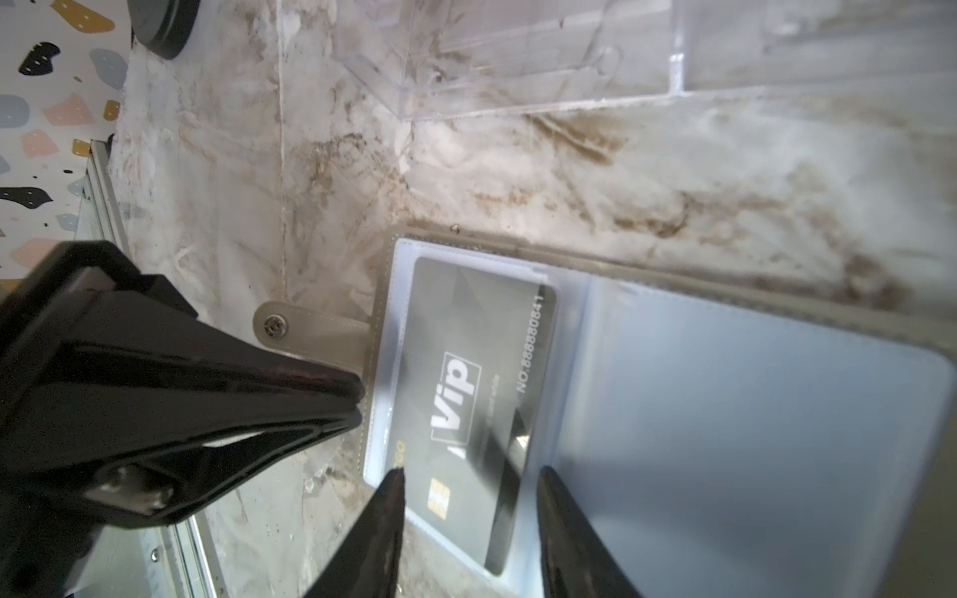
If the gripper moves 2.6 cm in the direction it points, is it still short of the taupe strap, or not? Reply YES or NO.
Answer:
YES
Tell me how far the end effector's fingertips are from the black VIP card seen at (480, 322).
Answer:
Distance is 4.6 cm.
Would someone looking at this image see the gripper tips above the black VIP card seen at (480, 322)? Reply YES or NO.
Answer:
NO.
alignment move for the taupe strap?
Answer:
6.6 cm left and 1.1 cm up, roughly.
